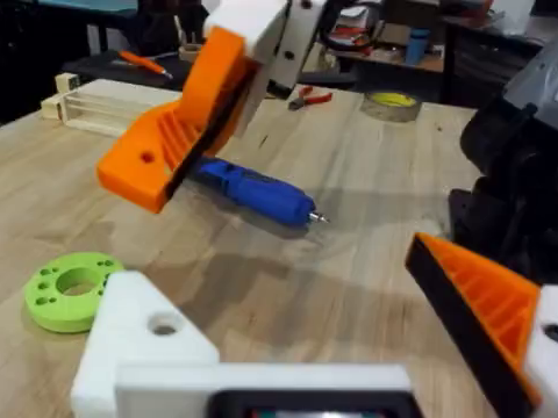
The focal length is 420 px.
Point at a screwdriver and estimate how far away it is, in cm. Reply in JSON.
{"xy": [257, 192], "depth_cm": 48.6}
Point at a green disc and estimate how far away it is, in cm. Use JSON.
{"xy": [63, 290], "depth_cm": 38.6}
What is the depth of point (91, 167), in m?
0.602
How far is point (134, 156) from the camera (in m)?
0.197
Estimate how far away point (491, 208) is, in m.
0.428
